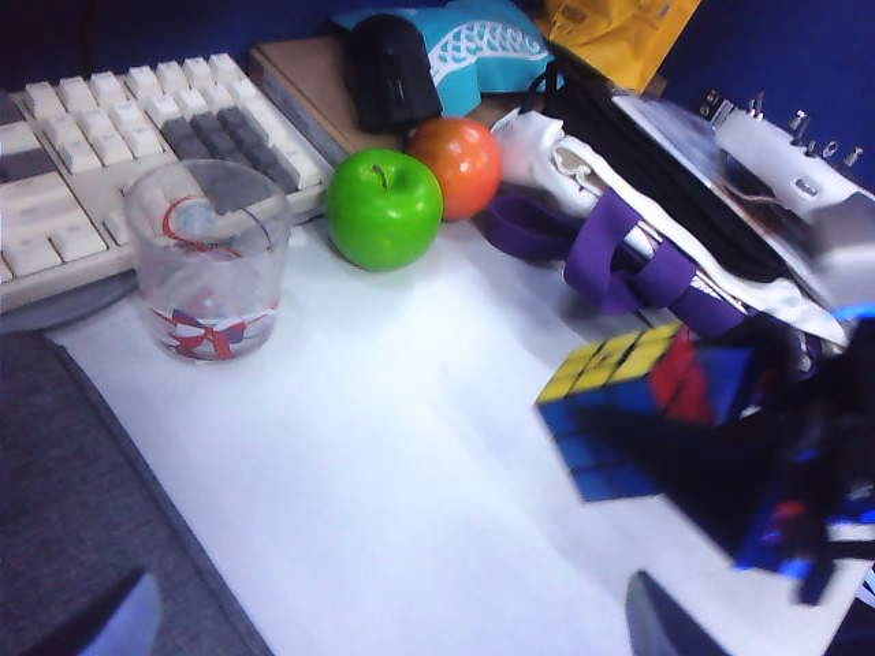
the green apple width estimate (m): 0.08
direct distance the green apple at x=384, y=194–the purple strap at x=521, y=226 (m): 0.13
measured depth of the purple strap at x=521, y=226 (m): 0.47
